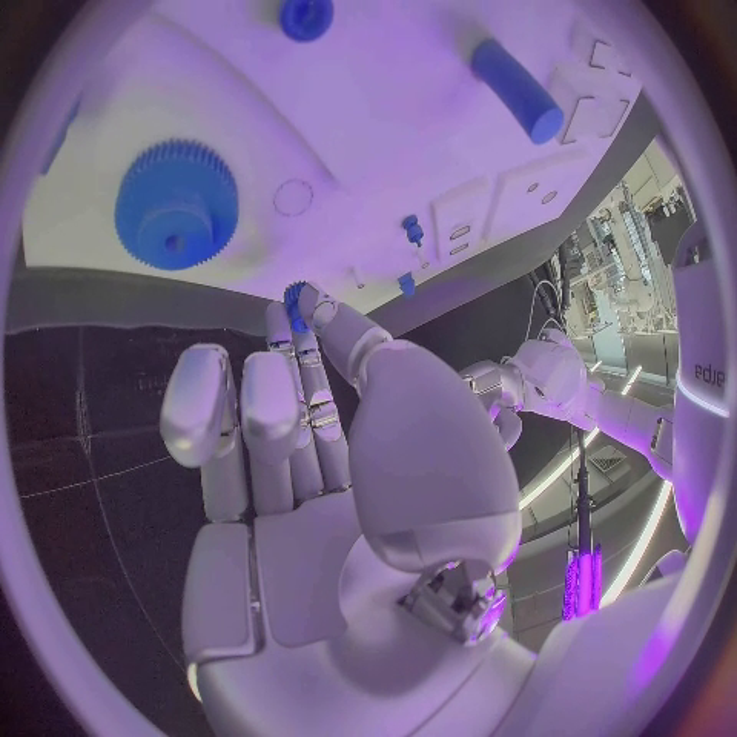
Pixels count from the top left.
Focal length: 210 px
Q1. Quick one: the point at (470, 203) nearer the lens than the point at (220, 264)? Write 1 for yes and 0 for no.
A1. 0

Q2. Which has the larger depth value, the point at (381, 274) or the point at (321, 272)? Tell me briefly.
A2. The point at (381, 274) is the farther one.

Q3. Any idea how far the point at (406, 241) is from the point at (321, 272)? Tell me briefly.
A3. Around 0.088 m.

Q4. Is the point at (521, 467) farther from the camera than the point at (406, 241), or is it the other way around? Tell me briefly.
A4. The point at (521, 467), by depth.

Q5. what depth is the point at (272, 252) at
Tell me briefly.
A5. 0.137 m from the camera.

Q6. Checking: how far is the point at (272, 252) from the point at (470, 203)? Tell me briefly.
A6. It comes to 0.169 m.

